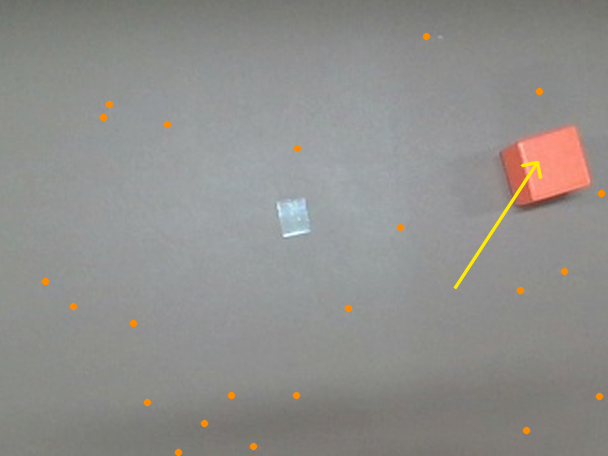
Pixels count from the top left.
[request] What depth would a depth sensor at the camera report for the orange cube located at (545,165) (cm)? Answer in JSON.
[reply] {"estimate_cm": 55.5}
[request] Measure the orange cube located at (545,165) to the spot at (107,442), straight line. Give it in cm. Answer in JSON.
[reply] {"estimate_cm": 42.8}
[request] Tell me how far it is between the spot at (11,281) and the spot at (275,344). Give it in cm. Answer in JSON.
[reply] {"estimate_cm": 22.8}
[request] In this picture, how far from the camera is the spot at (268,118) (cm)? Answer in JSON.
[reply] {"estimate_cm": 60.6}
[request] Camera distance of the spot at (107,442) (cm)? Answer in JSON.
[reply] {"estimate_cm": 58.8}
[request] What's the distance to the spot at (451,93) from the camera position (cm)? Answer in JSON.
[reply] {"estimate_cm": 60.7}
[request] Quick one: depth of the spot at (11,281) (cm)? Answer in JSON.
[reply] {"estimate_cm": 59.7}
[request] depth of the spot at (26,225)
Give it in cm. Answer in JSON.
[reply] {"estimate_cm": 60.0}
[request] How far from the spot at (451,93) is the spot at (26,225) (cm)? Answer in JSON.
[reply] {"estimate_cm": 37.7}
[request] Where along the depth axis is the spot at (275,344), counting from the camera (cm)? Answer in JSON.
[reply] {"estimate_cm": 59.3}
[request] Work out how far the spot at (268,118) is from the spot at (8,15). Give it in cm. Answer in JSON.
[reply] {"estimate_cm": 23.4}
